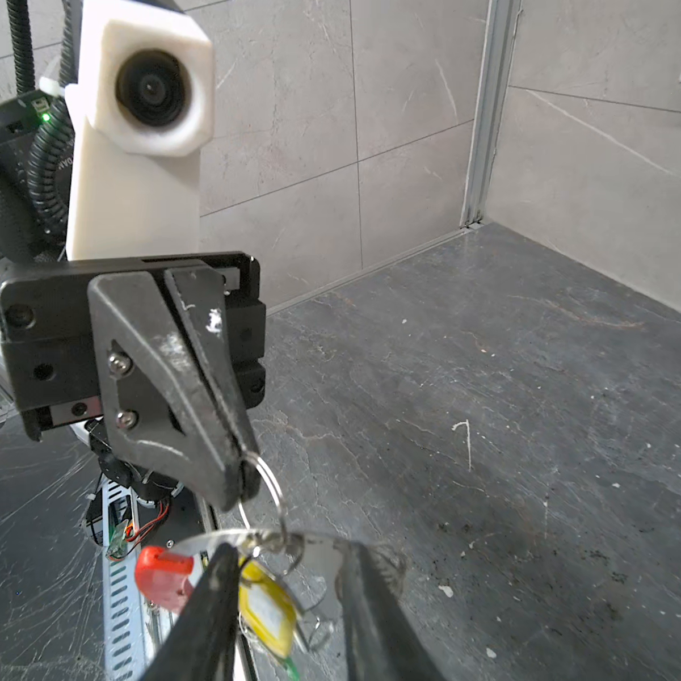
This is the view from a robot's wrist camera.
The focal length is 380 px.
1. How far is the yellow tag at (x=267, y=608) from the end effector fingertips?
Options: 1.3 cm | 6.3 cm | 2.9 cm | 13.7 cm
1.3 cm
